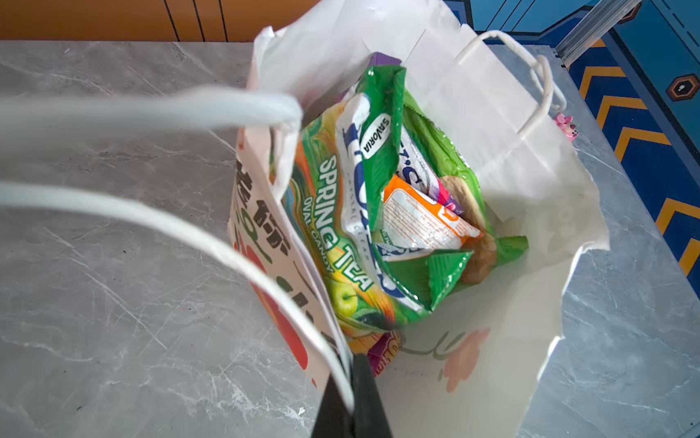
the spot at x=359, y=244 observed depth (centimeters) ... 10.9
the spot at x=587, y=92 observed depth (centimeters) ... 67.4
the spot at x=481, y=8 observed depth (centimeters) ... 53.6
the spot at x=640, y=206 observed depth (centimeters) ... 54.3
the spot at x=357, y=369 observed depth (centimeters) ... 8.5
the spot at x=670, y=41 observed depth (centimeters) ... 52.7
